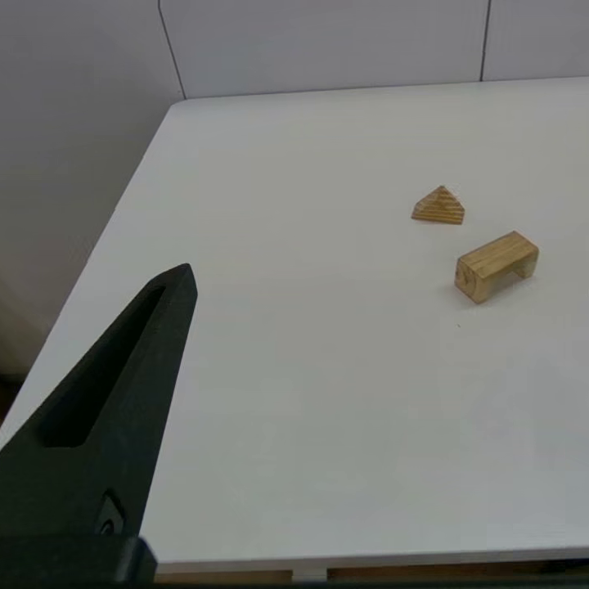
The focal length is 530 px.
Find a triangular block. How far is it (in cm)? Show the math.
Location: (438, 207)
Opposite edges: (418, 201), (463, 206)
Apparent size = √((463 - 418)² + (206 - 201)²) = 45 px
Real size ≈ 4.2 cm
Depth = focal length × real size / apparent size = 530 × 4.2 / 45 = 49.5 cm
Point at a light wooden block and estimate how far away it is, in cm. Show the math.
Location: (506, 256)
Opposite edges: (457, 287), (534, 245)
Apparent size = √((534 - 457)² + (287 - 245)²) = 88 px
Real size ≈ 6.8 cm
Depth = focal length × real size / apparent size = 530 × 6.8 / 88 = 41.0 cm
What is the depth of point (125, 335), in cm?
9.7
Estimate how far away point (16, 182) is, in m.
0.80
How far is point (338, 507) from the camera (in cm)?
30.7
